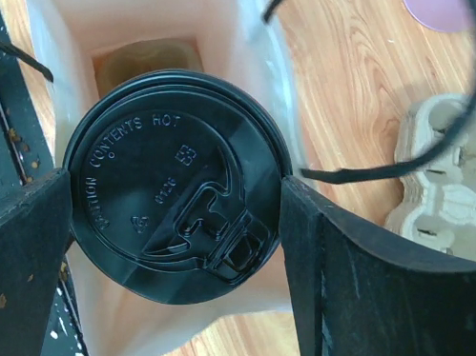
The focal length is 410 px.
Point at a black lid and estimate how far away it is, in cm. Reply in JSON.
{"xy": [175, 164], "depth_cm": 14.4}
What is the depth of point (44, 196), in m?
0.120
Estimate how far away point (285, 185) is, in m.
0.132
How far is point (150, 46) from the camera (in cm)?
37.3
